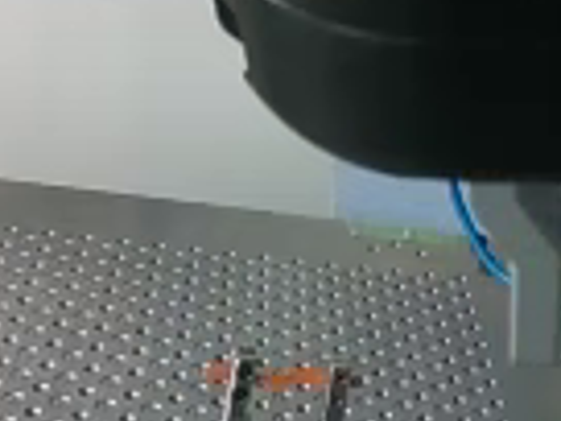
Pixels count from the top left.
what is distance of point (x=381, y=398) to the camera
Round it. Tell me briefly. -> Its depth is about 0.6m.
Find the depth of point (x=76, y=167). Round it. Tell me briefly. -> Somewhere near 1.3m.
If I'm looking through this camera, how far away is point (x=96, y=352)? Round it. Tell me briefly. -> It's roughly 0.6m from the lens.
